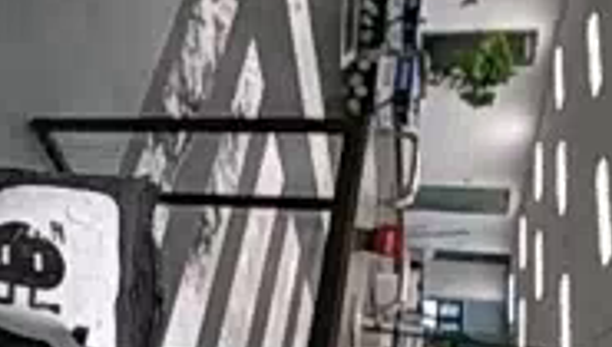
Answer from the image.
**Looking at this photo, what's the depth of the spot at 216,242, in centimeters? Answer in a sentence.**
Looking through the camera, the spot at 216,242 is about 373.5 centimeters away.

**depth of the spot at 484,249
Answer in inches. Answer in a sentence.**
The camera is separated from the spot at 484,249 by 333.0 inches.

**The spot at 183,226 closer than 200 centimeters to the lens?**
No.

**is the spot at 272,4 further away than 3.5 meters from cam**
Yes.

